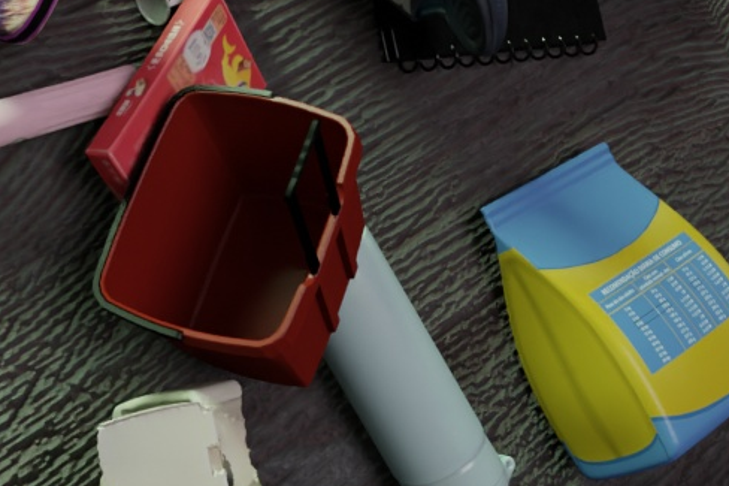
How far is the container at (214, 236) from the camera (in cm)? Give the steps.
Edges: (294, 100), (201, 360)
True size ≈ 14.8 cm
Size in pixels = √((294 - 201)² + (360 - 100)²) = 276 px
Focal length ≈ 1370 px
Distance from the camera = focal length × true size / size in pixels = 1370 × 14.8 / 276 = 73.5 cm
